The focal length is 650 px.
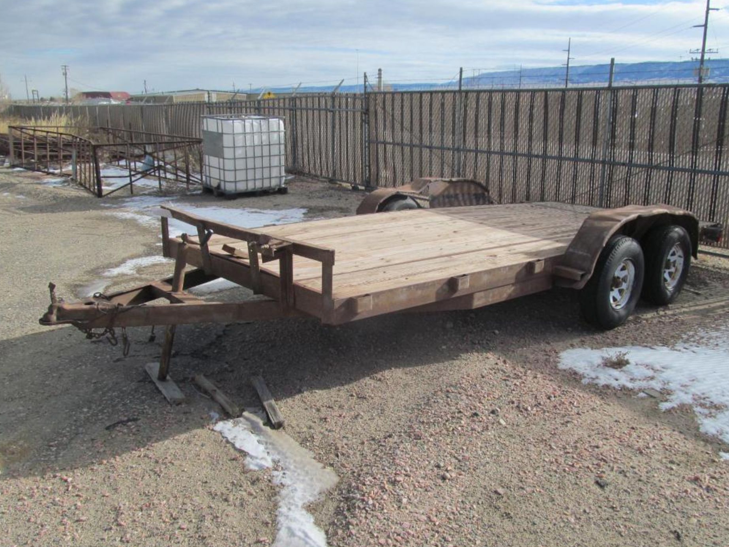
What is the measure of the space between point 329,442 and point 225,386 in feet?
3.77

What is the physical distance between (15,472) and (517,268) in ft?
12.0

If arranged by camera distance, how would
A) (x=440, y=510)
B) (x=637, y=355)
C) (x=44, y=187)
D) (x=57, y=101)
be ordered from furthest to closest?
1. (x=57, y=101)
2. (x=44, y=187)
3. (x=637, y=355)
4. (x=440, y=510)

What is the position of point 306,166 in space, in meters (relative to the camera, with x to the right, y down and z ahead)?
(-1.60, -2.97, 18.10)

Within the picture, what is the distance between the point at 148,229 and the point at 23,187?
7.55 metres

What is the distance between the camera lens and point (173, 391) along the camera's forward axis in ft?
15.1

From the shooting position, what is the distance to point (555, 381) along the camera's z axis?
4823 mm

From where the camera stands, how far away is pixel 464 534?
3135mm

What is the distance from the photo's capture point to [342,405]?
452cm

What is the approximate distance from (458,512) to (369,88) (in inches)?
520

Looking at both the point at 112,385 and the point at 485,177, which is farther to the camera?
the point at 485,177

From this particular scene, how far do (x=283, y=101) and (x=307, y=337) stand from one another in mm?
14105

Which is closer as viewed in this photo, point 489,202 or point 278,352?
point 278,352

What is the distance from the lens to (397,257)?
523 centimetres

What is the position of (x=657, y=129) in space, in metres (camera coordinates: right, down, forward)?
(3.78, -1.86, 8.38)

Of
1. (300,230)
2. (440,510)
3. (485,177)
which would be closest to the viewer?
(440,510)

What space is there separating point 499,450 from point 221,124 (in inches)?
466

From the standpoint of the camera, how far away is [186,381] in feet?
16.0

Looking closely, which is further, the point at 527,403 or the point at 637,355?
the point at 637,355

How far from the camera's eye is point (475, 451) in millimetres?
3857

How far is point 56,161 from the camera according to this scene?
22772 mm

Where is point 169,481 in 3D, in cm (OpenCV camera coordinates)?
(-108, 115, 360)

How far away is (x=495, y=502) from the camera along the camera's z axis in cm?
338
